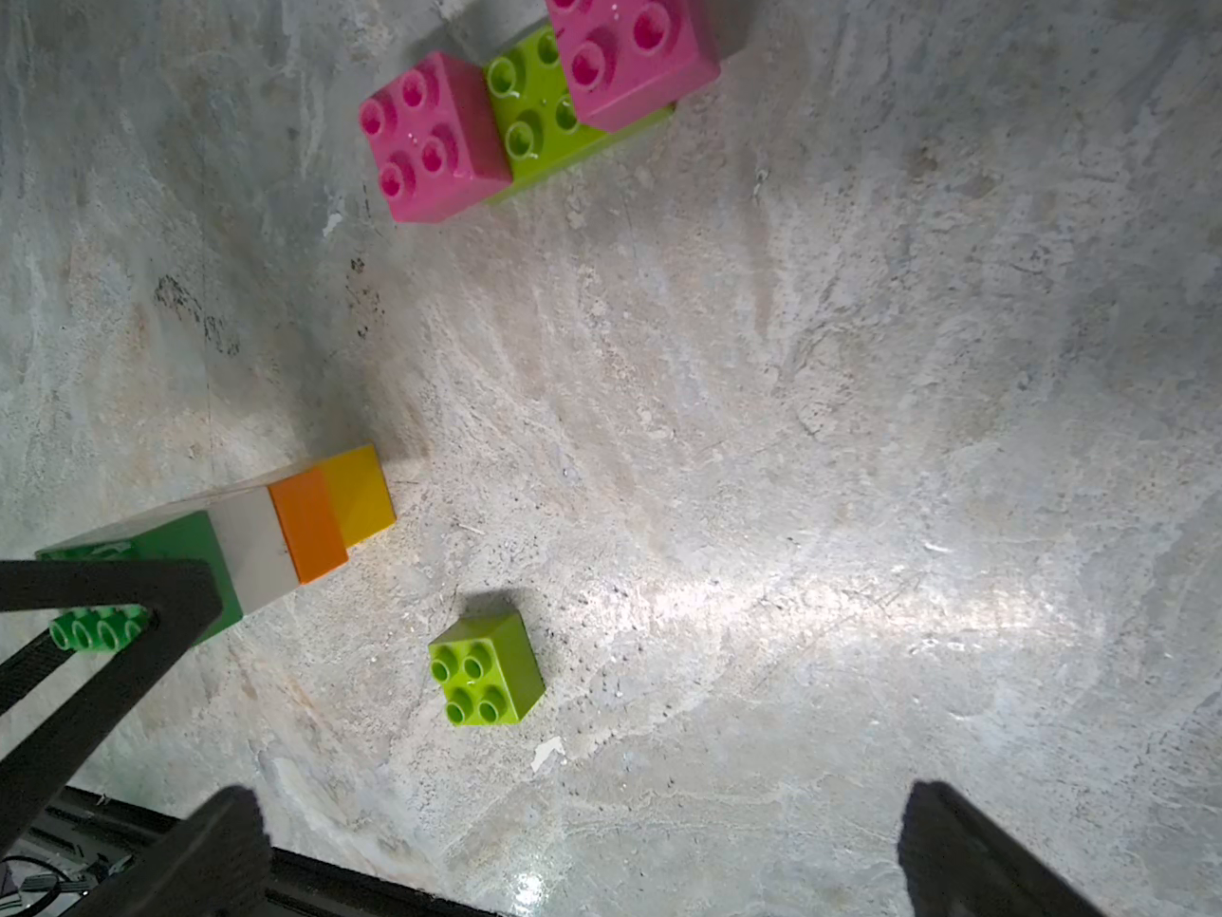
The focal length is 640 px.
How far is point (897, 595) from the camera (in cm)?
17.7
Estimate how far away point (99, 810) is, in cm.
47.9
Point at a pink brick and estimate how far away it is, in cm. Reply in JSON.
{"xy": [628, 14], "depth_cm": 14.3}
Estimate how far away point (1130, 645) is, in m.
0.155
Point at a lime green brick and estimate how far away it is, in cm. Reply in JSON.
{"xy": [483, 663], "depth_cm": 22.4}
